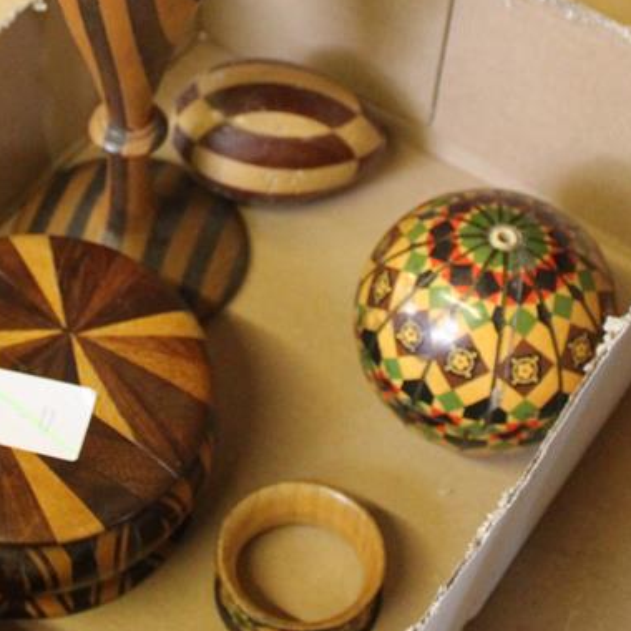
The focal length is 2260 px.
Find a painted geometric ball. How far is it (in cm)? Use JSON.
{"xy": [482, 316], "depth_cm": 64.4}
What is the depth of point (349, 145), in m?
0.746
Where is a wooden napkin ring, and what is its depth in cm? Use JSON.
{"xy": [286, 628], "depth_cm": 64.1}
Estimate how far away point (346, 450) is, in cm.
71.0
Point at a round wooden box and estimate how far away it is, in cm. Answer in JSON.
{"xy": [20, 492], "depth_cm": 63.6}
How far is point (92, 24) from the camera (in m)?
0.636
